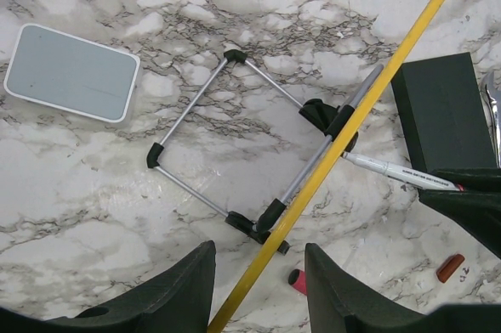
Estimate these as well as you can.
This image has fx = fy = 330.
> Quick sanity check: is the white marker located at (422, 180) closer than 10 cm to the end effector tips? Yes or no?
no
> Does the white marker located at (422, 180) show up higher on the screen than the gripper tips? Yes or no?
yes
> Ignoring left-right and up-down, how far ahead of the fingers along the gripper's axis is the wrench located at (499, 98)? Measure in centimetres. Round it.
around 30 cm
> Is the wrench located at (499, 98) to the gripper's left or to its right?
right
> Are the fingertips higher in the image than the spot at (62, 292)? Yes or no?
yes
